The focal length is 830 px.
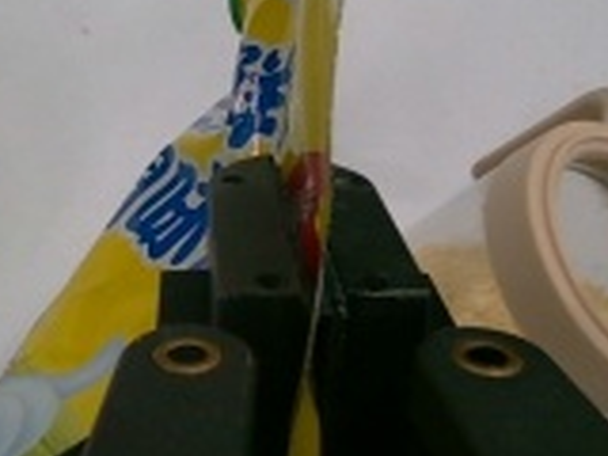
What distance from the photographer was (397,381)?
8.5cm

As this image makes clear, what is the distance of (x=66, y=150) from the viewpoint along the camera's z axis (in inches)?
9.92

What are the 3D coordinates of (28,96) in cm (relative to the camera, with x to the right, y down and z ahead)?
(-8.7, -4.2, 25.3)

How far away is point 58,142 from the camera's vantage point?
251 mm

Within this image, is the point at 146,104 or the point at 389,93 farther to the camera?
the point at 389,93

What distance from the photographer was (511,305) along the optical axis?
0.680ft

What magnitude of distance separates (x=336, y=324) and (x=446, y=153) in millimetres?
268

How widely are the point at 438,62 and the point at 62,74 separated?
0.174 meters

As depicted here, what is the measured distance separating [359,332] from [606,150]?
17.4cm

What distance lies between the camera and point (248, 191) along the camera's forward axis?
109mm

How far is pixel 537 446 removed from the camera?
0.212 feet

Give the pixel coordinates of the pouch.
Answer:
(290, 47)

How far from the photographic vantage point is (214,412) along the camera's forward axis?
67 millimetres

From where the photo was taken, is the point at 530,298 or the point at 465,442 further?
the point at 530,298

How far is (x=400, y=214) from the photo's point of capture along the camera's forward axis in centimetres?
31.6

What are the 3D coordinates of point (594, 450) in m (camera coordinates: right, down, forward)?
(0.021, 0.017, 0.065)

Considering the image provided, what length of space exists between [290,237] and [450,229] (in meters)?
0.146

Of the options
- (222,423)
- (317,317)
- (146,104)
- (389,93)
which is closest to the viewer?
(222,423)
